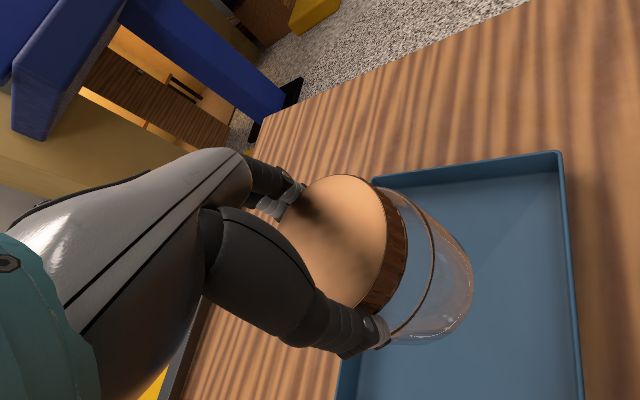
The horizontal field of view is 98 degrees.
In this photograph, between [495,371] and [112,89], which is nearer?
[495,371]

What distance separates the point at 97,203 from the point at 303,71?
2957 mm

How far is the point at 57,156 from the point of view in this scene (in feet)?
7.269

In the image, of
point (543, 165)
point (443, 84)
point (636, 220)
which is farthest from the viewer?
point (443, 84)

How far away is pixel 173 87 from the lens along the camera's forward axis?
4523 mm

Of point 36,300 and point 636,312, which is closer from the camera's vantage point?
point 36,300

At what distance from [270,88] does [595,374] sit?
8.688 ft

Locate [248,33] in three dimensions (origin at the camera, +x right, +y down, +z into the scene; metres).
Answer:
(-1.031, -2.402, 4.037)

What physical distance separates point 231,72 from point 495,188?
2319 mm

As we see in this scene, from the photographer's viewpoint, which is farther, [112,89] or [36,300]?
[112,89]

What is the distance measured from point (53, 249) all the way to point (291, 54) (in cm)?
344.3

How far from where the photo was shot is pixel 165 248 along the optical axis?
63 mm

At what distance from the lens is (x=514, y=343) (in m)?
0.301

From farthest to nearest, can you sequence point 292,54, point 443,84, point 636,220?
point 292,54
point 443,84
point 636,220

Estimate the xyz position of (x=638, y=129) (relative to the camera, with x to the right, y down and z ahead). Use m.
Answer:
(0.349, -0.077, 0.307)

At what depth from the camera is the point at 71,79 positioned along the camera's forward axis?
1395mm

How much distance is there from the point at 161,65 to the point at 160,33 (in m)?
3.034

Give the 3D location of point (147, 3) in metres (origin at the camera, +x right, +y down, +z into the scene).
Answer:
(-1.117, -1.272, 1.812)

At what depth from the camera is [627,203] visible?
290mm

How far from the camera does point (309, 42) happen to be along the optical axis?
9.531 ft

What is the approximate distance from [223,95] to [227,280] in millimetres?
2671

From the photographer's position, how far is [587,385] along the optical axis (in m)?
0.259

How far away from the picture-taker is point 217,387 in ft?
1.881
